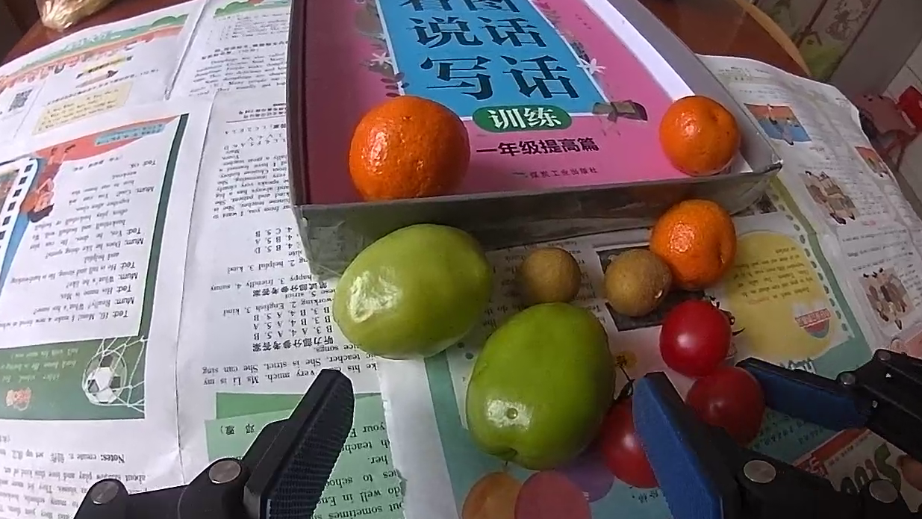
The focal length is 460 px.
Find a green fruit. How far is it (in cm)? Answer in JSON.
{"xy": [541, 385], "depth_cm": 12.0}
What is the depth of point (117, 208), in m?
0.156
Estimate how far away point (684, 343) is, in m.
0.157
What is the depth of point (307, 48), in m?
0.224
